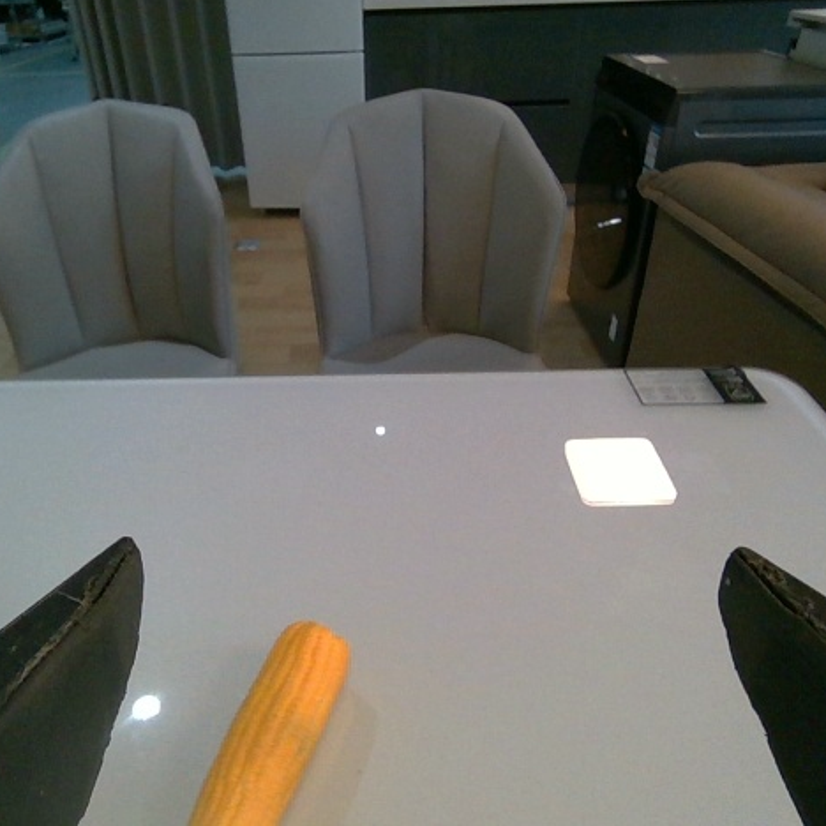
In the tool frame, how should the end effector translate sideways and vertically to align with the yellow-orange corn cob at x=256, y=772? left by 7.0 cm / down by 28.1 cm
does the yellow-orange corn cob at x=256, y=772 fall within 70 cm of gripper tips yep
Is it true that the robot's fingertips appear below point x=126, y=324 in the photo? yep
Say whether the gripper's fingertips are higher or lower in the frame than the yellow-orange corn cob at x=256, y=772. higher
